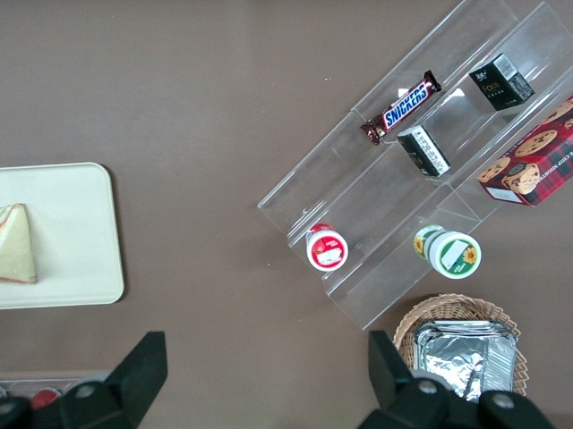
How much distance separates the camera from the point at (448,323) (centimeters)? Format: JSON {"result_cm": 60.9}
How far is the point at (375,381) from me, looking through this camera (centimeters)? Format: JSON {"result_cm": 12.9}
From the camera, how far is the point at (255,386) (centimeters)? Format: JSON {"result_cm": 67.3}
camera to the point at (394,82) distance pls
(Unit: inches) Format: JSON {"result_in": 23.1}
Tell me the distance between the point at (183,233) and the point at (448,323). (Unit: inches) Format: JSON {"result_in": 19.1}
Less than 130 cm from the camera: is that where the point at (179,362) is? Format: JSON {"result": true}
